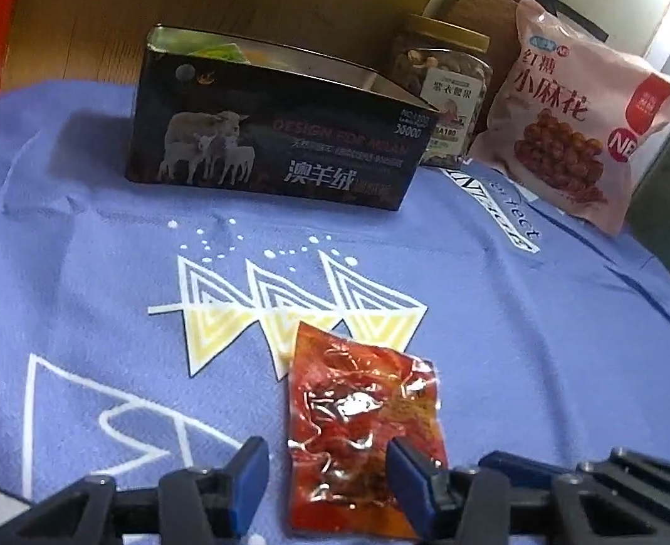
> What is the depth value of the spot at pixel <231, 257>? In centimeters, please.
approximately 23.6 cm
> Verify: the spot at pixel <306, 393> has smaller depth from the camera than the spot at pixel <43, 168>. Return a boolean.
true
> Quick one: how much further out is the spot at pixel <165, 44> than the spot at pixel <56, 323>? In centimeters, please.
approximately 15.8 cm
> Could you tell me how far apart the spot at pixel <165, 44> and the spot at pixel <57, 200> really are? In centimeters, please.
approximately 17.4 cm
